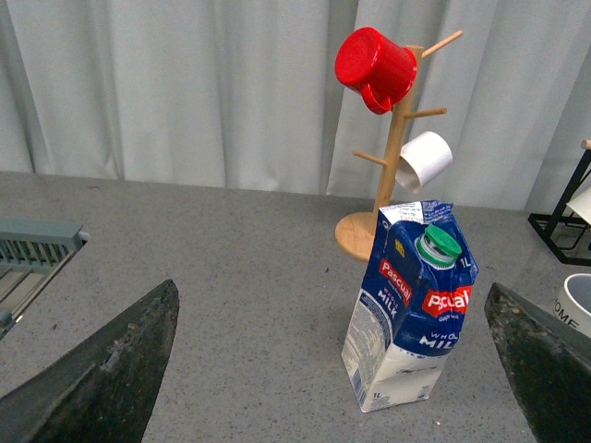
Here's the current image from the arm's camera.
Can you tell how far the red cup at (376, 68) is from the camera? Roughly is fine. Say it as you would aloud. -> forty centimetres
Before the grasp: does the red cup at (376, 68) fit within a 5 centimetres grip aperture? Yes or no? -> no
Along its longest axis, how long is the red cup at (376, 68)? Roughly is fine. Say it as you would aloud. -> nine centimetres
